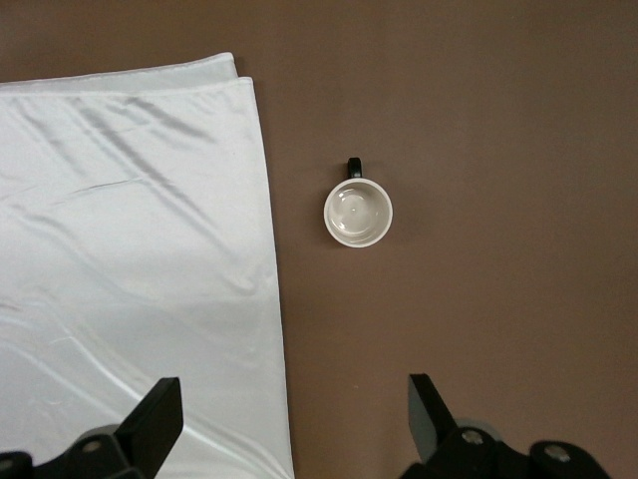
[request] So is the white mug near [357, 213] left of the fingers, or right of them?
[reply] right
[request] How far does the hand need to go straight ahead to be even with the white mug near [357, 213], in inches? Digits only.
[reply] 17.1
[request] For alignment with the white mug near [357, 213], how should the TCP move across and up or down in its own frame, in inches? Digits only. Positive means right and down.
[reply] [2.7, -2.1]
